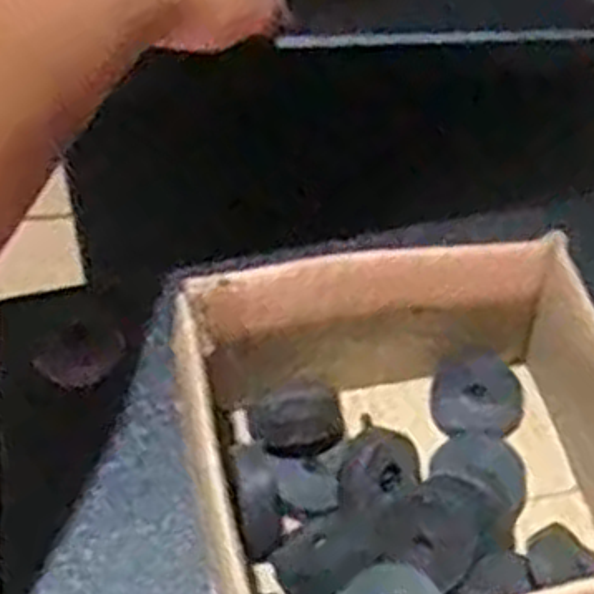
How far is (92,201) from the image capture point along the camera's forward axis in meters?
0.710

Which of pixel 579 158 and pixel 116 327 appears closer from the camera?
pixel 116 327

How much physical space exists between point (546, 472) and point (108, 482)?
0.592 ft

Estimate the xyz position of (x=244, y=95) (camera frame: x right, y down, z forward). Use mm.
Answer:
(-32, -125, 703)

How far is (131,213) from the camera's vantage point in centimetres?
72.8

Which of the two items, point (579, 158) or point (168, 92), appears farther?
point (579, 158)

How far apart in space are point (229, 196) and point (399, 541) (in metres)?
0.377

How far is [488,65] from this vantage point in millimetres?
736

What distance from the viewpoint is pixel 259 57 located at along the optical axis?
2.256 feet

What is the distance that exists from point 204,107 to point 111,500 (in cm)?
31.4

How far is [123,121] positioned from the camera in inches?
26.71

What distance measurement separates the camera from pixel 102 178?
70.1 cm

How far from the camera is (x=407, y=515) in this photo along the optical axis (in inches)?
16.53

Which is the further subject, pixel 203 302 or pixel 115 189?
pixel 115 189

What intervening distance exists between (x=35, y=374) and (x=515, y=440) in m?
0.207

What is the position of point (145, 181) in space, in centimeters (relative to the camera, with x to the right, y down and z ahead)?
(-9.6, -7.3, 71.7)

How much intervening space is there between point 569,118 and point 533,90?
0.121 ft

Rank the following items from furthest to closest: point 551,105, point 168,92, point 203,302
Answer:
point 551,105
point 168,92
point 203,302

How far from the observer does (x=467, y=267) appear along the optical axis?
17.18 inches

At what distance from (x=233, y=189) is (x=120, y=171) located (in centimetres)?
8.0

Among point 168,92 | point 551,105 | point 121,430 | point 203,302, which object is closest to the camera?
point 203,302

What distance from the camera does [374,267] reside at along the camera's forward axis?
0.431 metres

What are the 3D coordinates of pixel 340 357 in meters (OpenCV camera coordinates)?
(0.018, 0.025, 0.465)
